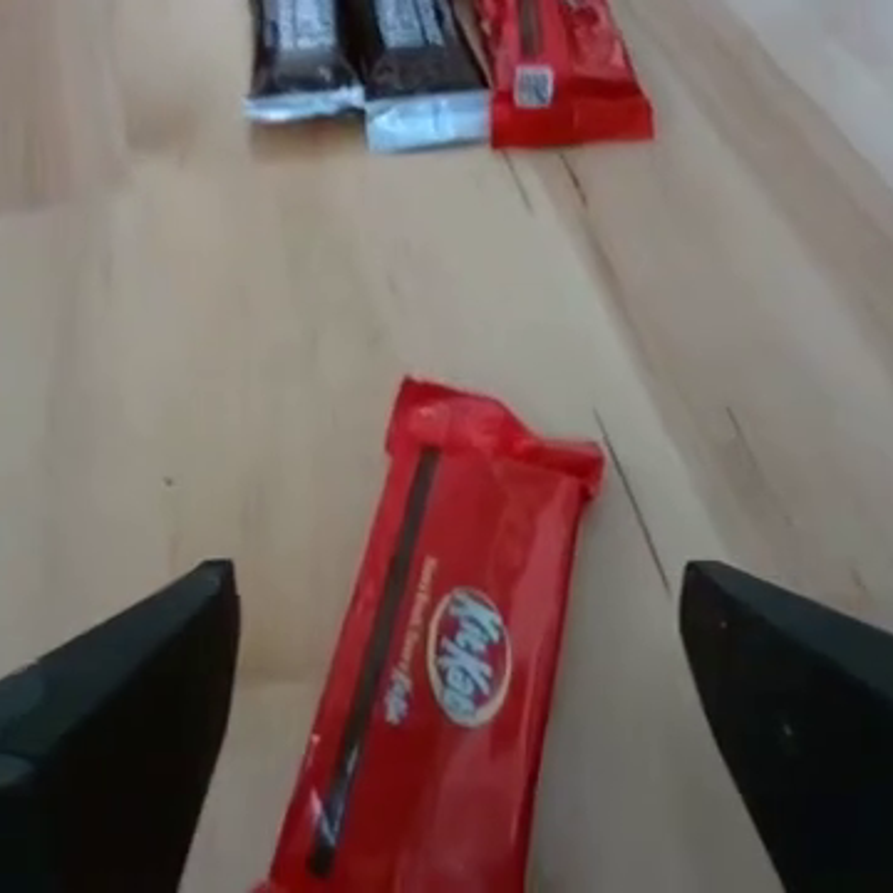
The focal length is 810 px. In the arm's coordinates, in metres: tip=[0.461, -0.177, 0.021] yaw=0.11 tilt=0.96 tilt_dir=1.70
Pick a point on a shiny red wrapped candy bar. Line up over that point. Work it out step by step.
Shiny red wrapped candy bar: at (447, 648)
Spot straight below the gripper: (464, 618)
Error right in the image ≈ -0.002 m
Error up in the image ≈ -0.004 m
Image right, in the arm's axes = (cos(yaw), sin(yaw)) = (cos(0.11), sin(0.11)) = (0.994, 0.110)
Image up, in the arm's axes = (-sin(yaw), cos(yaw)) = (-0.110, 0.994)
Move = error right × image right + error up × image up = -0.002 × (0.994, 0.110) + (-0.004) × (-0.110, 0.994) = (-0.002, -0.004) m
Target = tip + move = (0.461, -0.177) + (-0.002, -0.004) = (0.459, -0.181) m
Distance to move = √((-0.002)² + (-0.004)²) = 0.004 m
Lined up before the move (within 0.02 m)? 0.004 < 0.02, so yes
